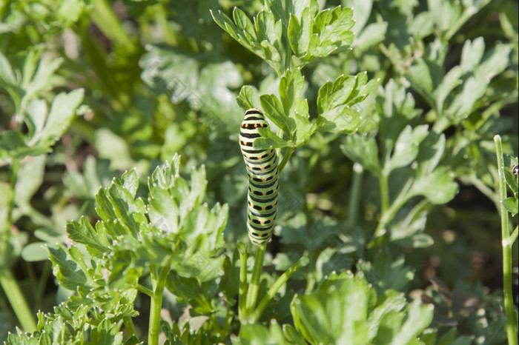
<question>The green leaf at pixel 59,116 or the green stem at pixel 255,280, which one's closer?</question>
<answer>The green stem.</answer>
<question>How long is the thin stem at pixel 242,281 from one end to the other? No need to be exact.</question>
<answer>Approximately 2 centimeters.</answer>
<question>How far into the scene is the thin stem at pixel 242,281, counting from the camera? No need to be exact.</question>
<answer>Approximately 23 centimeters.</answer>
